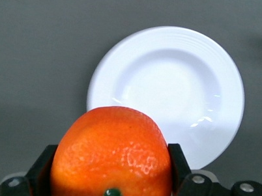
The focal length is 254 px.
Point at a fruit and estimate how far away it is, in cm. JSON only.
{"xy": [111, 165], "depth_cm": 11.6}
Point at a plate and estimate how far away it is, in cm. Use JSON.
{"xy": [171, 84], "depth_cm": 38.3}
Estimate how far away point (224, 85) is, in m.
0.373
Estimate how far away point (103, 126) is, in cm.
12.7
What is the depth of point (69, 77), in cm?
38.0
